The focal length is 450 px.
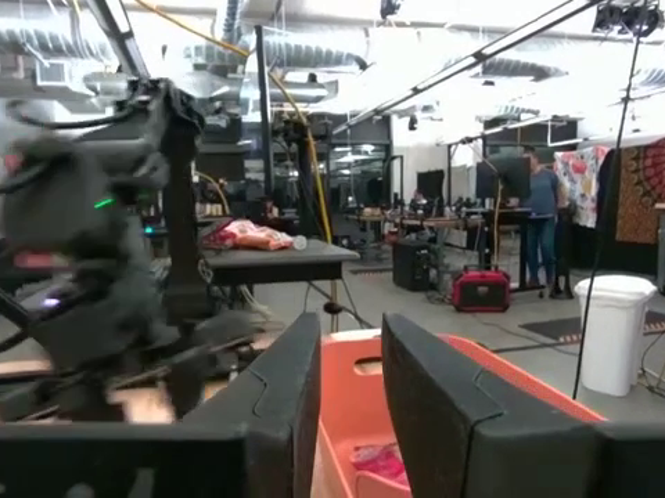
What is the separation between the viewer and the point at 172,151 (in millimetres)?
604

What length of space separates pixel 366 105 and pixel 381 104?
0.565 ft

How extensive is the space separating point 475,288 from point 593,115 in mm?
2912

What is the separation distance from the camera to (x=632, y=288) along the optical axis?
7.808 ft

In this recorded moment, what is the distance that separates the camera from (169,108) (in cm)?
52.5

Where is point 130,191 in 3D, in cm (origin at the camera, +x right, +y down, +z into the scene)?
(-15.7, -4.5, 34.2)

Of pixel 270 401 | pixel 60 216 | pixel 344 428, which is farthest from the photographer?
pixel 344 428

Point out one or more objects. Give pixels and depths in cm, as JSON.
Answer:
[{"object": "person", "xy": [552, 208], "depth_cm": 409.6}]

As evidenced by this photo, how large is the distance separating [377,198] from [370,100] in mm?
1112

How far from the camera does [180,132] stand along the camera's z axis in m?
0.584

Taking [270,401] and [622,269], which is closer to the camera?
[270,401]

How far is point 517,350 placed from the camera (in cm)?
291.2

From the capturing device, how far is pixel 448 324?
3.441m

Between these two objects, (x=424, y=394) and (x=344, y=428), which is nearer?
(x=424, y=394)

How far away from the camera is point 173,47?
4.059 m

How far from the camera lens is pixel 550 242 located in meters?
4.194

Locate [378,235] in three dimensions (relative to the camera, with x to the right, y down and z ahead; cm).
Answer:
(53.6, -15.3, 528.2)

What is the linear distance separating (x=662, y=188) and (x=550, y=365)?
2.256 metres
